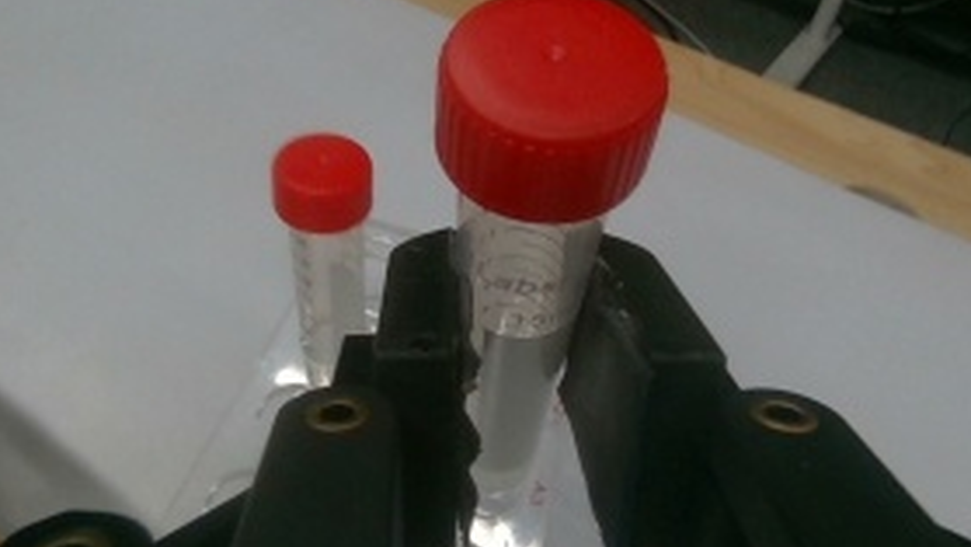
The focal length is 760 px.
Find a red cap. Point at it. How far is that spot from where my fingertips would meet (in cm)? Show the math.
Where the fingertips would meet: at (500, 301), depth ≈ 11.2 cm
Red cap: at (321, 162), depth ≈ 15.5 cm
Forward = object depth - fingertip depth = 15.5 - 11.2 = 4.3 cm
Right of the fingertips ≈ -3.3 cm
Down from the fingertips ≈ -2.6 cm
Straight-line distance = sqrt(forward^2 + right^2 + down^2) = sqrt(4.3^2 + (-3.3)^2 + (-2.6)^2) = 6.0 cm
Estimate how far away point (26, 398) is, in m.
0.257
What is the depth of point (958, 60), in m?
1.643
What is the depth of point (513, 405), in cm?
9.6
